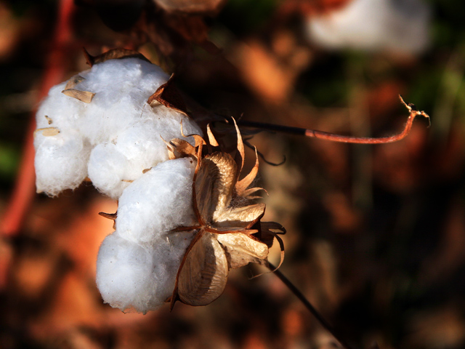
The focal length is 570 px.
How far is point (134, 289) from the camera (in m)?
0.233
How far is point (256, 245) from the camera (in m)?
0.235
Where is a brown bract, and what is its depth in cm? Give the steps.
Location: (220, 222)
Edge pixels: (210, 302), (236, 125)
Apparent span = √((236 - 210)² + (302 - 125)²) = 179 px
Physical span ≈ 7.6 cm
Depth = focal length × physical span / apparent span = 570 × 7.6 / 179 = 24.2 cm
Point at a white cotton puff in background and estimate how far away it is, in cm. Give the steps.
Location: (108, 128)
Edge pixels: (37, 173), (168, 77)
Apparent span = √((168 - 37)² + (173 - 77)²) = 162 px
Physical span ≈ 7.0 cm
Depth = focal length × physical span / apparent span = 570 × 7.0 / 162 = 24.6 cm
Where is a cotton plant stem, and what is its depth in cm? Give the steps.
Location: (341, 137)
Edge pixels: (239, 125), (428, 119)
Apparent span = √((428 - 239)² + (125 - 119)²) = 189 px
Physical span ≈ 8.6 cm
Depth = focal length × physical span / apparent span = 570 × 8.6 / 189 = 25.9 cm
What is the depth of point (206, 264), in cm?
24.6
